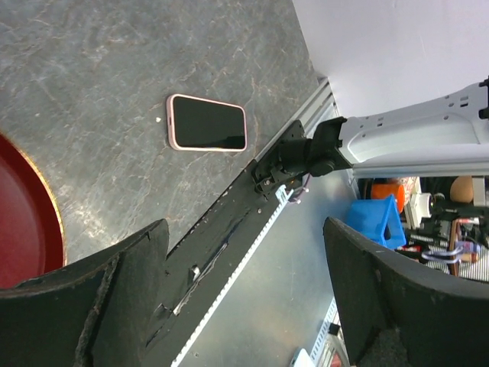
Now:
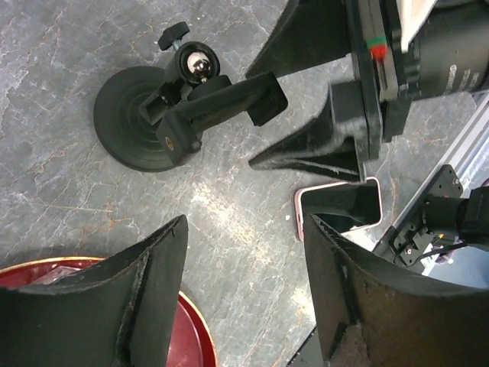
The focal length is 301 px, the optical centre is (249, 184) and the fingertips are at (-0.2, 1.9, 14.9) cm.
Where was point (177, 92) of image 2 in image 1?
out of view
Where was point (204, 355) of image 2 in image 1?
[47, 247]
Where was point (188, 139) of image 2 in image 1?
out of view
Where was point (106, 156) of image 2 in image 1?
out of view
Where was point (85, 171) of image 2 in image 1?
out of view
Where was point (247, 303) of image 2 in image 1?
[107, 199]
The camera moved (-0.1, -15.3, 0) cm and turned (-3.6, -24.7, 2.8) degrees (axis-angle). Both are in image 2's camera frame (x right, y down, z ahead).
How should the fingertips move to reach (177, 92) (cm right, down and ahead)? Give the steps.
In image 1: out of view, so can't triangulate
Depth by eye ≈ 18.4 cm
Right of the camera = (x − centre x) × depth ÷ focal length = (177 − 249) × 18.4 ÷ 301 = -4.4 cm
Down from the camera = (y − centre y) × depth ÷ focal length = (92 − 184) × 18.4 ÷ 301 = -5.6 cm
From the fingertips = (right, down, depth) − fingertips = (-4.4, -5.6, 18.4) − (-0.2, 1.9, 14.9) = (-4.2, -7.5, 3.5) cm
Between the fingers? no
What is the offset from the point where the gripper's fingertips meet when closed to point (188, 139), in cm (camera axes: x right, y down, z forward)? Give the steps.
In image 1: out of view, so can't triangulate
Depth by eye ≈ 14.6 cm
Right of the camera = (x − centre x) × depth ÷ focal length = (188 − 249) × 14.6 ÷ 301 = -3.0 cm
Down from the camera = (y − centre y) × depth ÷ focal length = (139 − 184) × 14.6 ÷ 301 = -2.2 cm
From the fingertips = (right, down, depth) − fingertips = (-3.0, -2.2, 14.6) − (-0.2, 1.9, 14.9) = (-2.8, -4.1, -0.3) cm
Between the fingers? no
